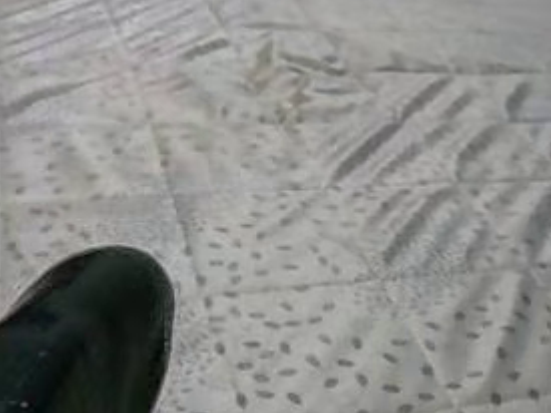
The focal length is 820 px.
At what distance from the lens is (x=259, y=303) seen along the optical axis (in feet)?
1.414

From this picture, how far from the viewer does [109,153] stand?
55.2 cm

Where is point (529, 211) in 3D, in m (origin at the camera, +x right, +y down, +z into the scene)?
(0.172, 0.003, 0.537)

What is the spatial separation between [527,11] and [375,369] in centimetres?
65.1

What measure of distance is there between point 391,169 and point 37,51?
308 millimetres

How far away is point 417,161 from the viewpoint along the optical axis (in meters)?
0.583

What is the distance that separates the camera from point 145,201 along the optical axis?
0.508 metres

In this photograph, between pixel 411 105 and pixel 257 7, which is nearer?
pixel 411 105

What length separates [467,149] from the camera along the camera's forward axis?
0.607 metres

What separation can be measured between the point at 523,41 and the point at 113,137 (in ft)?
1.521

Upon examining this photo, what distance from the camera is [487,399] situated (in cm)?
38.0

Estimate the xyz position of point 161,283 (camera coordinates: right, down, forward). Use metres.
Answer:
(-0.014, 0.010, 0.104)

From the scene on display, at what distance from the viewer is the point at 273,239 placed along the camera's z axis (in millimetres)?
482

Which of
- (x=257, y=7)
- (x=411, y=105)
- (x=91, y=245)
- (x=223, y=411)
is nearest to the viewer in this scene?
(x=223, y=411)

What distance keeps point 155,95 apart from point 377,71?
201 millimetres

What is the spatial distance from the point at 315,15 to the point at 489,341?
0.489 metres

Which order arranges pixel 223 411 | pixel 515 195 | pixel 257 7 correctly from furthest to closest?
pixel 257 7, pixel 515 195, pixel 223 411

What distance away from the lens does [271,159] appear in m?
0.566

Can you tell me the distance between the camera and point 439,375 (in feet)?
1.289

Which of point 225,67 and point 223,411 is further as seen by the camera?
point 225,67

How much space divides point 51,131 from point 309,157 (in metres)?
0.173

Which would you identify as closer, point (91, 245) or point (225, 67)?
point (91, 245)

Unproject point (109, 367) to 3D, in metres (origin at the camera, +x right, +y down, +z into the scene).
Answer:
(-0.016, 0.016, 0.083)
